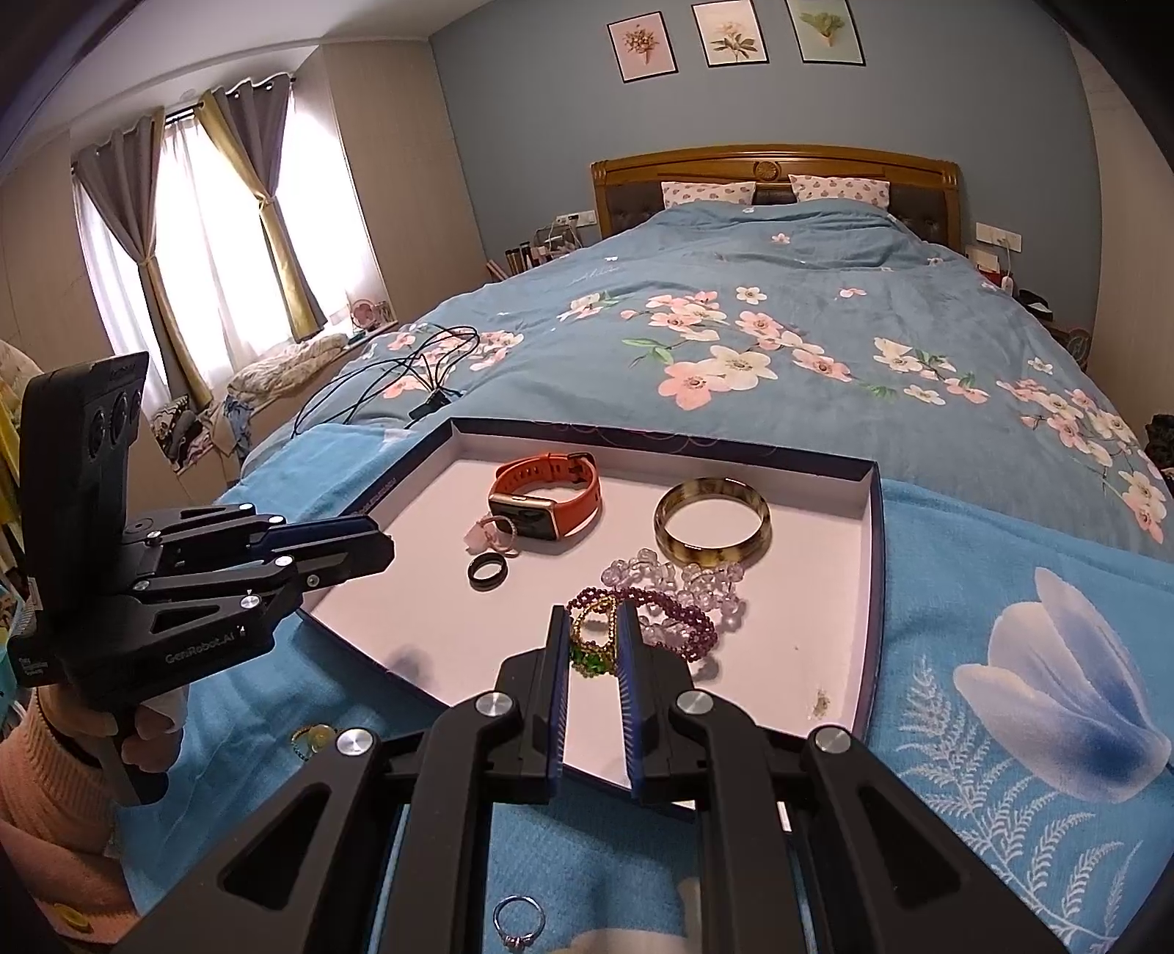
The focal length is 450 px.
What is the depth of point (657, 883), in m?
0.11
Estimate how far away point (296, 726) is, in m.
0.18
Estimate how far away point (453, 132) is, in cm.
203.2
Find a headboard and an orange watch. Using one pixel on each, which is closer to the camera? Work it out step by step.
Headboard: pixel (625, 207), depth: about 191.0 cm
Orange watch: pixel (540, 518), depth: about 24.2 cm
Compare the depths: 24.2 < 191.0
Closer to the camera: orange watch
